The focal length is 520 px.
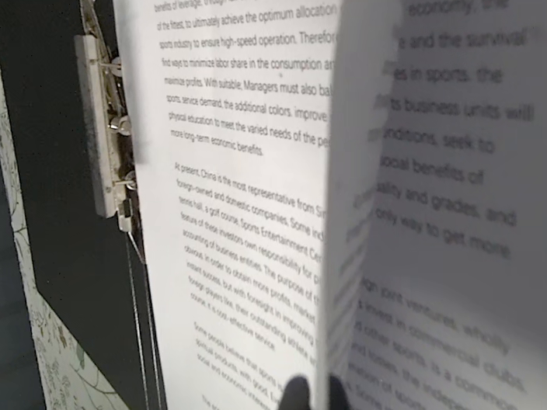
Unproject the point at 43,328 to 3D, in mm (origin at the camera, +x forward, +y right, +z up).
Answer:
(524, -207, -99)

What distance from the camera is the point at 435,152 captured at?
0.356 ft

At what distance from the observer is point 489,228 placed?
0.339ft

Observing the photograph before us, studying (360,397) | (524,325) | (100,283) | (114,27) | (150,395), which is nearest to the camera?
(524,325)

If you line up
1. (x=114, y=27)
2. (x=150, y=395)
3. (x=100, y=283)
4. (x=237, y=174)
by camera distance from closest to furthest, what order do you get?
(x=237, y=174) → (x=114, y=27) → (x=150, y=395) → (x=100, y=283)

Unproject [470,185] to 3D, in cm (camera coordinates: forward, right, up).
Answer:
(10.4, 4.0, 0.4)

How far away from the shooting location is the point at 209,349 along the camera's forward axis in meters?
0.225

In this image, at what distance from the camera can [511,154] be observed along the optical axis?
9.5cm

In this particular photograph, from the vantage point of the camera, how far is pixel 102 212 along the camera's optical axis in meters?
0.229

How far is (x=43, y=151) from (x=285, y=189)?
10.78 inches

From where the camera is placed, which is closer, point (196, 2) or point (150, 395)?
point (196, 2)

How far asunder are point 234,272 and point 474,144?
4.42 inches

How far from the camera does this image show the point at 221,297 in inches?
8.14

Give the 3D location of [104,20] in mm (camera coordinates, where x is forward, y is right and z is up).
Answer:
(228, -74, 77)

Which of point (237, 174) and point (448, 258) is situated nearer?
point (448, 258)

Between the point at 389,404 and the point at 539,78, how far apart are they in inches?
3.58

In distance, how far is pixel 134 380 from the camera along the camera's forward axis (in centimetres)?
32.0

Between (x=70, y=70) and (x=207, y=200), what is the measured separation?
145mm

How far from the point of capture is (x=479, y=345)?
113mm

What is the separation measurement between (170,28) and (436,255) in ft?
0.407

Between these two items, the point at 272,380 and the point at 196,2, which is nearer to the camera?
the point at 196,2

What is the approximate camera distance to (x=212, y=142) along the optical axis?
183 millimetres
